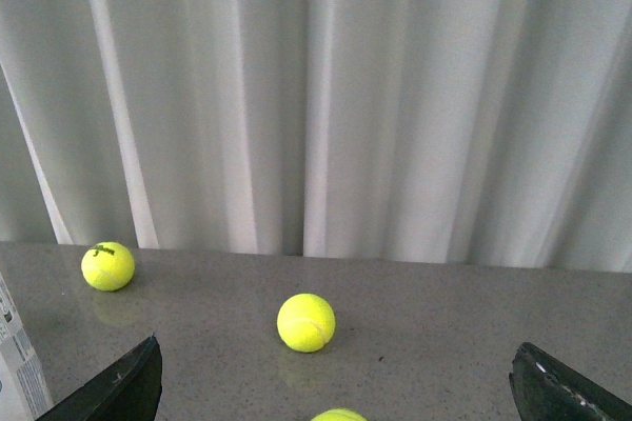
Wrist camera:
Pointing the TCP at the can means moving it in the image down.
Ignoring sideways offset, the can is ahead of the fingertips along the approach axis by 12.5 cm.
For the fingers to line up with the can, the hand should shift 21.1 cm to the left.
